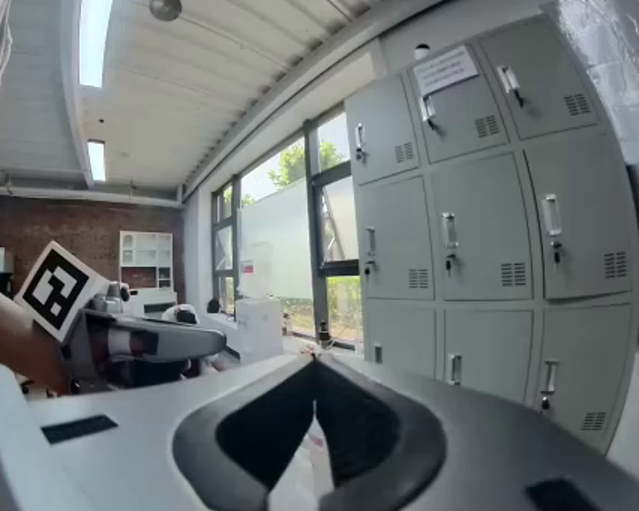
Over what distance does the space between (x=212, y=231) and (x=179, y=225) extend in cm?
98.9

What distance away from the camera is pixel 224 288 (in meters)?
3.517

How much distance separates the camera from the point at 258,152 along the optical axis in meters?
2.696

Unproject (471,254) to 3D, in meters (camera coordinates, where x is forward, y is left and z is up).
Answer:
(0.601, -0.454, 0.000)

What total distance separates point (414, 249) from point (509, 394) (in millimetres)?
554

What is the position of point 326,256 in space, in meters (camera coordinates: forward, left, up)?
(2.049, -0.061, -0.014)

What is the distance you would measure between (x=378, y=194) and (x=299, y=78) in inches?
64.08

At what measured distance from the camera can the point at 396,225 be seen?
775 mm

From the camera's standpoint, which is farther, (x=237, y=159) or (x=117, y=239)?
(x=117, y=239)

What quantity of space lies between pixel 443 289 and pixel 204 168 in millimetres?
3652

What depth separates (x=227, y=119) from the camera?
7.778ft

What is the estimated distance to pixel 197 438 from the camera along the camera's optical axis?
0.146 feet

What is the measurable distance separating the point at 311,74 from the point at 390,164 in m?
1.531

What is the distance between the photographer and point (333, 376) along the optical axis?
3.78 inches

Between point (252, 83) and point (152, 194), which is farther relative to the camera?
point (152, 194)

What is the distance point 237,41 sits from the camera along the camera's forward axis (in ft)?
4.378

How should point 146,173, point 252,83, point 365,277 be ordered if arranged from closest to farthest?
point 365,277 < point 252,83 < point 146,173

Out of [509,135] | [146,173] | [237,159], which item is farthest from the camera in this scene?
[146,173]

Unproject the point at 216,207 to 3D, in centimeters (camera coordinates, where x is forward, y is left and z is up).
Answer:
(379.7, 185.3, 85.1)

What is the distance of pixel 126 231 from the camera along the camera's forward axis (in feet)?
11.034

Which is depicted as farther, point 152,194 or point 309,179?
point 152,194

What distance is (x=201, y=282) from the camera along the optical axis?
140.07 inches

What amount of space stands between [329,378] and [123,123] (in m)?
3.372
